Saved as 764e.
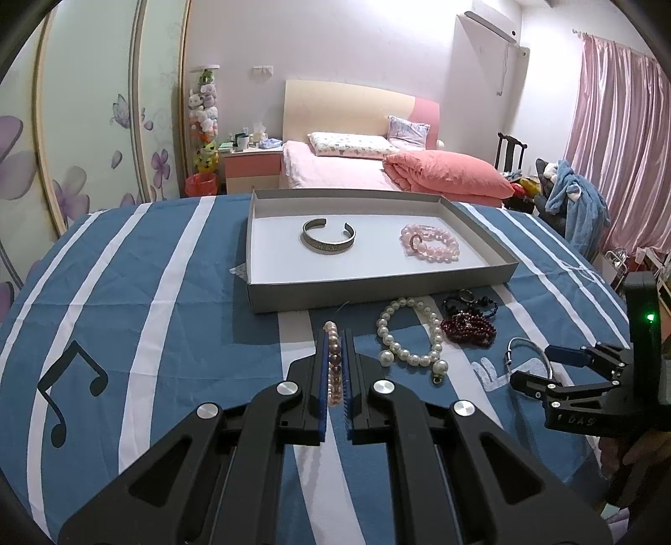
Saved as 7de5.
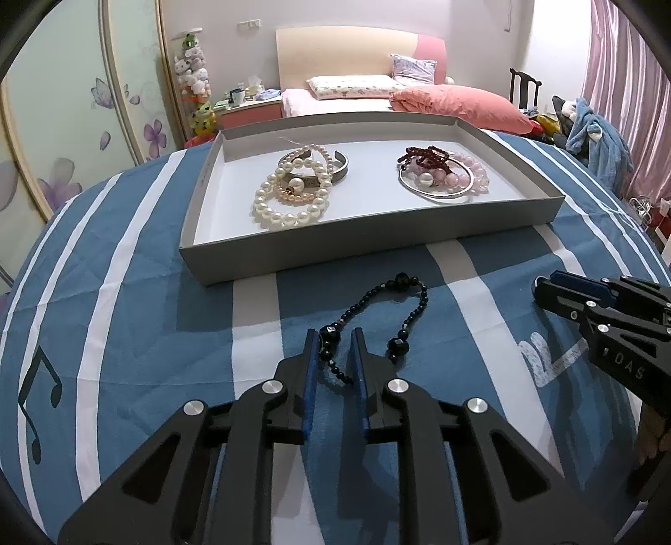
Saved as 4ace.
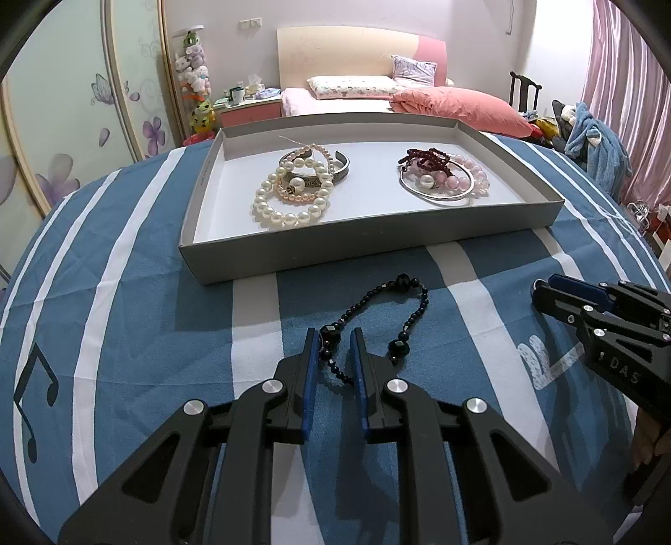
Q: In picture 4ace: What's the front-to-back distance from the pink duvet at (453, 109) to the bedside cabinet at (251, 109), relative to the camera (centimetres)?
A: The distance from the camera to the bedside cabinet at (251, 109) exceeds that to the pink duvet at (453, 109) by 56 centimetres.
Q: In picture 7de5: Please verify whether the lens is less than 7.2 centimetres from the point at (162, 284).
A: No
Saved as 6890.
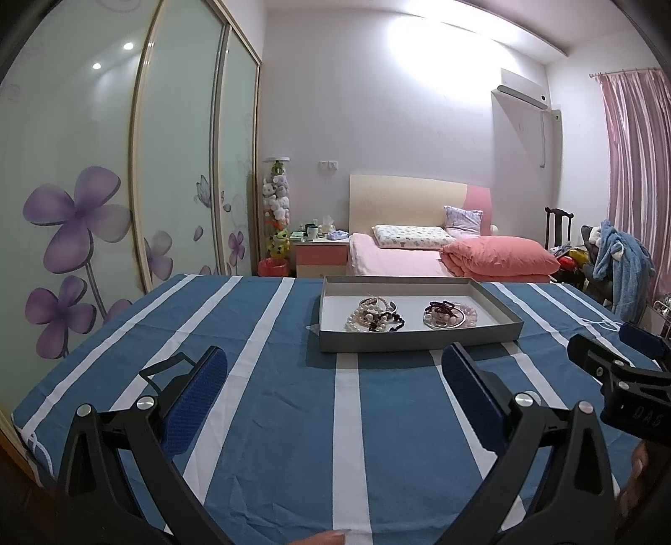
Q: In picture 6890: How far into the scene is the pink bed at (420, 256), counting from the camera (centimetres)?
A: Relative to the camera, the pink bed at (420, 256) sits at a depth of 182 centimetres.
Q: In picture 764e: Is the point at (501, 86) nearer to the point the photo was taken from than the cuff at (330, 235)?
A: No
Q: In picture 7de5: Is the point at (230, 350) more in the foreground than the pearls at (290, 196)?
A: Yes
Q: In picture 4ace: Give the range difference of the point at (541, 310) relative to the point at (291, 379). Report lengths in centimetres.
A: The point at (541, 310) is more remote from the camera than the point at (291, 379) by 5 centimetres.
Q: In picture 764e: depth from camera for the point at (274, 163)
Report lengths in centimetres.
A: The distance between the lens and the point at (274, 163) is 179 centimetres.
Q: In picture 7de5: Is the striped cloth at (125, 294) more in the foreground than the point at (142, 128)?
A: Yes
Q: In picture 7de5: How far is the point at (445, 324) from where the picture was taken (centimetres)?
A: The camera's distance to the point at (445, 324) comes out to 13 centimetres.
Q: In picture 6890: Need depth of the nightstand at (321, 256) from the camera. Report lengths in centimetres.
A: The distance between the lens and the nightstand at (321, 256) is 216 centimetres.
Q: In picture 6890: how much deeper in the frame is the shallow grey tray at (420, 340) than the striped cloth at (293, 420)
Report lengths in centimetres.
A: The range offset of the shallow grey tray at (420, 340) beyond the striped cloth at (293, 420) is 10 centimetres.
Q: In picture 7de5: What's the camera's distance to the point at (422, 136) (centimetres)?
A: The depth at the point at (422, 136) is 30 centimetres.
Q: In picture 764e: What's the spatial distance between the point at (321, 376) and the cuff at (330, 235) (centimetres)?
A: distance from the point at (321, 376) to the cuff at (330, 235) is roughly 26 centimetres
